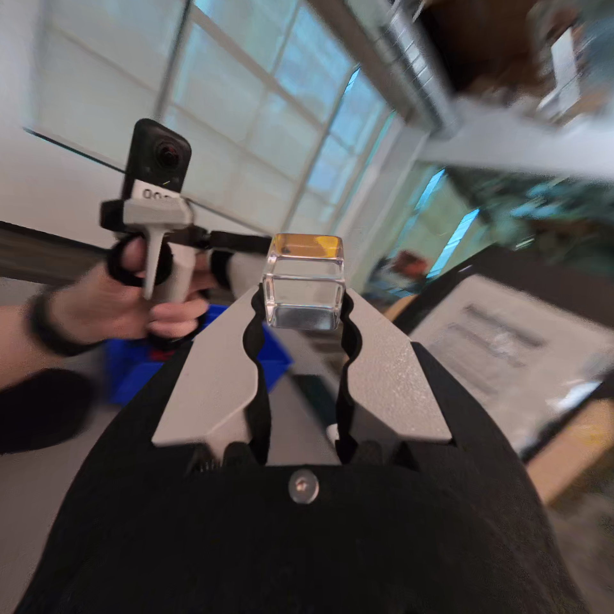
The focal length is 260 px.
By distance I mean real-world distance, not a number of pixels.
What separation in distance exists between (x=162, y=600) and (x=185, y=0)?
3186 millimetres

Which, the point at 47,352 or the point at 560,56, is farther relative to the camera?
the point at 560,56

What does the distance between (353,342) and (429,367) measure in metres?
0.03

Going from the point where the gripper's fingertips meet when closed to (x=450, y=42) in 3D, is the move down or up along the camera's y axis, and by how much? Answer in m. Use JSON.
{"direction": "up", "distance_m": 2.761}

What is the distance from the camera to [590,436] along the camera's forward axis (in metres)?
0.31

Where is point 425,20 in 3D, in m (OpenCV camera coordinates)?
(1.133, -2.749, 2.470)

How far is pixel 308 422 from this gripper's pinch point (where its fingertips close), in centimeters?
47.0

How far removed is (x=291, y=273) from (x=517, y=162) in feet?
10.87

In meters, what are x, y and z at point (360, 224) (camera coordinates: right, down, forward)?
(0.745, -1.140, 3.582)

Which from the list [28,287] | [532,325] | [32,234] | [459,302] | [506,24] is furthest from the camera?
[506,24]

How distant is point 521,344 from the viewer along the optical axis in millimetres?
393

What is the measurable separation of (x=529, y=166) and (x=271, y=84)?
8.288 feet

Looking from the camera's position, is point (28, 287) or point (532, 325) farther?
point (28, 287)

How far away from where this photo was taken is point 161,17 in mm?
1937

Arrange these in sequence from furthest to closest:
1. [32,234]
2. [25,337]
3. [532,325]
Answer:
1. [32,234]
2. [532,325]
3. [25,337]

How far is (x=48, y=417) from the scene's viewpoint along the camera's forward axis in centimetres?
31.9

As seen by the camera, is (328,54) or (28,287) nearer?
(28,287)

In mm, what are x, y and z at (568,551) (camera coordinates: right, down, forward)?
(1676, 1567, 1649)

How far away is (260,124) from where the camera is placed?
2.60m

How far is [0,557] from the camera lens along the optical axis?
223 millimetres

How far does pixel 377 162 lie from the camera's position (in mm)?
3418

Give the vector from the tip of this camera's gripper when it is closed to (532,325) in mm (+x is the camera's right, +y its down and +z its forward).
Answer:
(351, 41, 246)

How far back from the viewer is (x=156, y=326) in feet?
0.72

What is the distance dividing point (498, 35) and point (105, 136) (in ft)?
12.10

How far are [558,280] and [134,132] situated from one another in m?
0.62

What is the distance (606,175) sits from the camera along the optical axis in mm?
1955

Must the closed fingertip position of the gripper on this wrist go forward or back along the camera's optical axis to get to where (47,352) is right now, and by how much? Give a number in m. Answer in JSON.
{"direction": "forward", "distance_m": 0.081}
